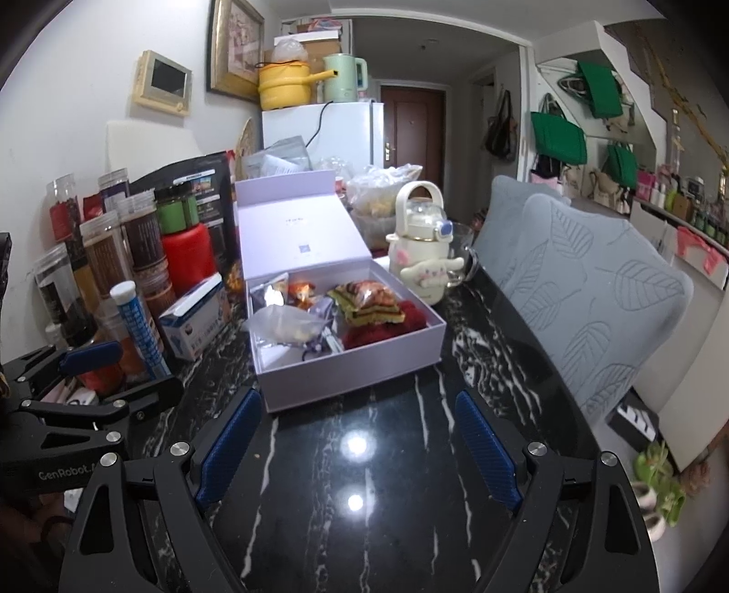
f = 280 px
Estimate the true distance between the open lilac box @ 345,368 and the plush toy @ 391,325. Answer in a sentence.
Measured point to point, the open lilac box @ 345,368 and the plush toy @ 391,325 are 7.7 cm apart.
what is distance of the surface at 567,130 to the camera
Answer in a sentence.
The surface at 567,130 appears at a camera distance of 119.6 cm.
What is the Euclidean distance between the surface at 567,130 and the surface at 397,263? Answer in a sentence.
In the real scene, the surface at 567,130 and the surface at 397,263 are separated by 193.9 cm, point to point.
Taking depth into account, what's the distance between the surface at 369,460 and the surface at 231,219? Answer in a sentence.
In the real scene, the surface at 369,460 and the surface at 231,219 are separated by 49.8 cm, point to point.
Please determine how far apart the surface at 561,221 and the surface at 305,453 are. Answer in a sentence.
Taking depth into account, the surface at 561,221 and the surface at 305,453 are 61.2 cm apart.
Could you estimate how far the plush toy @ 391,325 is from the camera? Answer in a sentence.
The plush toy @ 391,325 has a depth from the camera of 32.7 cm.
Quick sanity check: the open lilac box @ 345,368 more than 42 cm out from the camera? Return a boolean.
false
